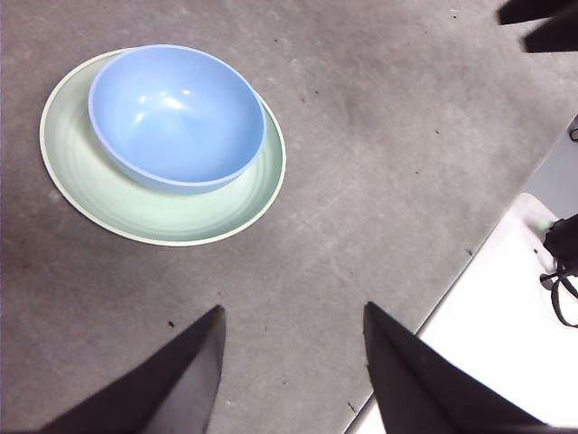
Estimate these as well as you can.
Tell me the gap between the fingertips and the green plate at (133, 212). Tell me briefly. approx 24.7 cm
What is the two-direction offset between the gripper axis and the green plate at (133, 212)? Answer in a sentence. The gripper should go 13.1 cm left and 4.0 cm down.
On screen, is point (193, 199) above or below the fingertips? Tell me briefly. In the image, point (193, 199) is above the fingertips.
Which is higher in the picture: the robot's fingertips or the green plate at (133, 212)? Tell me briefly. In the picture, the green plate at (133, 212) appears higher than the robot's fingertips.
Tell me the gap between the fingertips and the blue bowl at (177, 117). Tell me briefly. approx 31.1 cm
